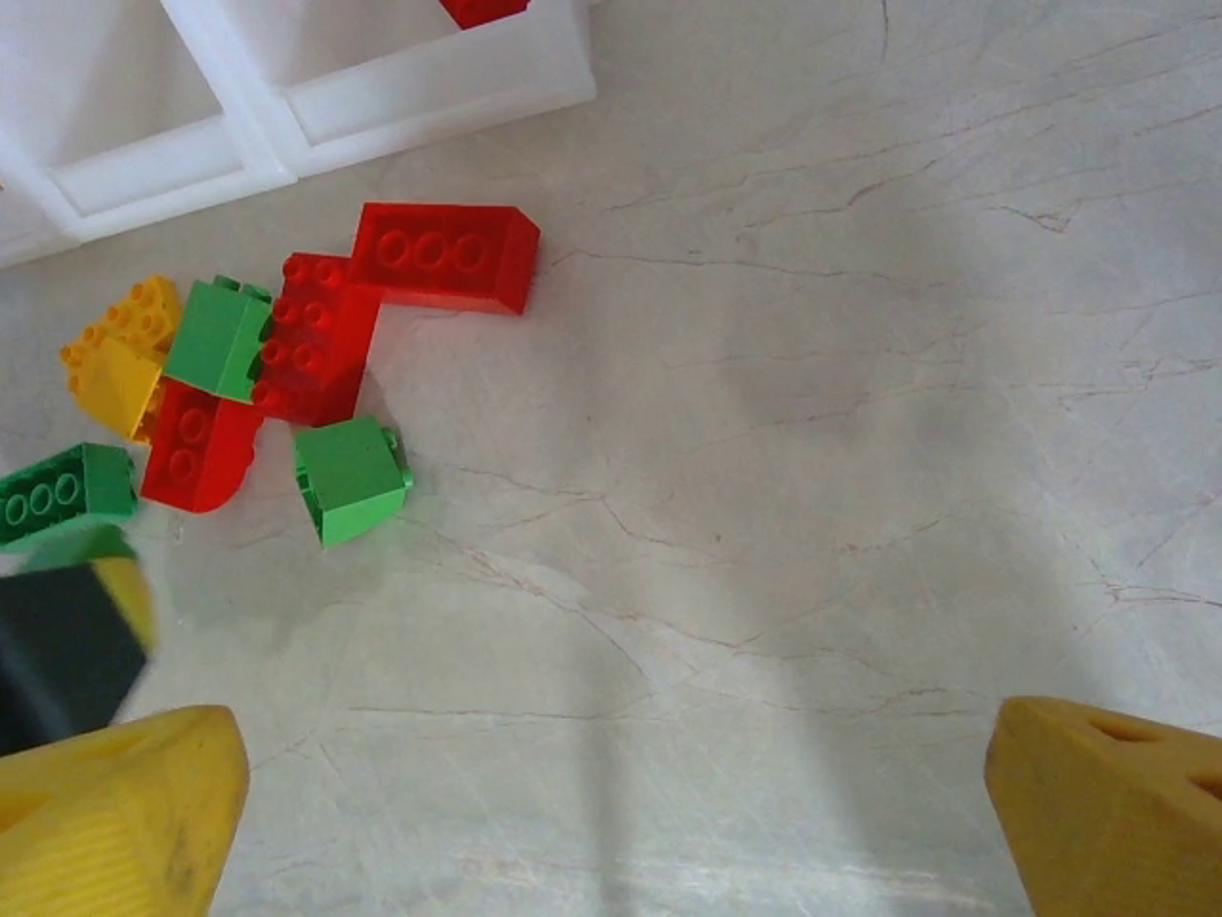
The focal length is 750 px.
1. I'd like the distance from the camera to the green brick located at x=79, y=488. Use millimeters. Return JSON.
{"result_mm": 306}
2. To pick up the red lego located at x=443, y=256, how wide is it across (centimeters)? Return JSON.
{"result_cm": 3.4}
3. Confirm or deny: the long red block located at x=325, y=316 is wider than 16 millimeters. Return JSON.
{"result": true}
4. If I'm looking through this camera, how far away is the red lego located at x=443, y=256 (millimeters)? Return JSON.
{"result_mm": 255}
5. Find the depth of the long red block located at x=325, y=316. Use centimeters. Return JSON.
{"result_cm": 26.8}
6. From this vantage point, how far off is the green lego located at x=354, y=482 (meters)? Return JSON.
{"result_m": 0.253}
